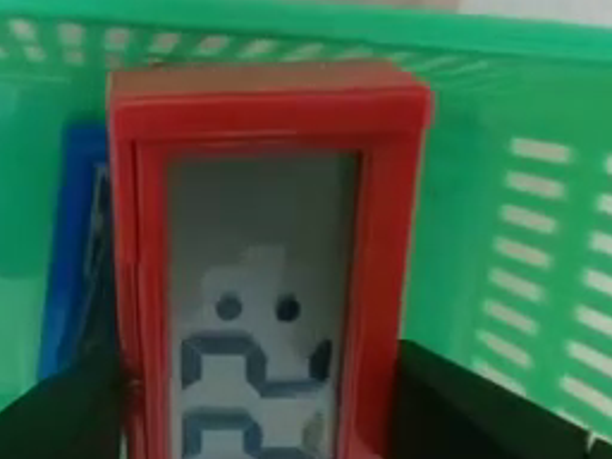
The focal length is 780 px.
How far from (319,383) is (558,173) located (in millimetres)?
87

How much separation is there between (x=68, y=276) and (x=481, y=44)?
0.09 metres

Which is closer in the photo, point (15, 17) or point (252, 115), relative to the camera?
point (252, 115)

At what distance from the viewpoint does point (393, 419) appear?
3.92 inches

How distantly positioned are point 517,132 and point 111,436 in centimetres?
11.9

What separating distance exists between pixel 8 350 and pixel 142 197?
95 mm

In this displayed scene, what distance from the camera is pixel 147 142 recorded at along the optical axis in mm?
84

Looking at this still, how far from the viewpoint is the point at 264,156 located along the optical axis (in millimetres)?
88

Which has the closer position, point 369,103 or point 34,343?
point 369,103

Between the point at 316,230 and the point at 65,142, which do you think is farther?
the point at 65,142

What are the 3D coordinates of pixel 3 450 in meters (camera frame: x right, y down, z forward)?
(-0.028, 0.020, 0.068)

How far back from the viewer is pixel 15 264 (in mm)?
159

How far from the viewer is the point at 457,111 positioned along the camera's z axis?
6.96 inches

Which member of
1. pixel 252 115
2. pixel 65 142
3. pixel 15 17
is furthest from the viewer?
pixel 65 142

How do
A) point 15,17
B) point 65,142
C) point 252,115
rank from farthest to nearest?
point 65,142 > point 15,17 > point 252,115

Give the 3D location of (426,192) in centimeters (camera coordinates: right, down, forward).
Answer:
(2.6, -0.8, 18.1)

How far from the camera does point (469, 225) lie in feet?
0.60

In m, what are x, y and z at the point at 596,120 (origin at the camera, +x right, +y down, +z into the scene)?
(0.054, -0.020, 0.155)

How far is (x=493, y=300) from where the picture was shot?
181 millimetres

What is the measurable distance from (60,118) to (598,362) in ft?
0.38

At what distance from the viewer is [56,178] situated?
0.16 m

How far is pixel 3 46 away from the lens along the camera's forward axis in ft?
0.44
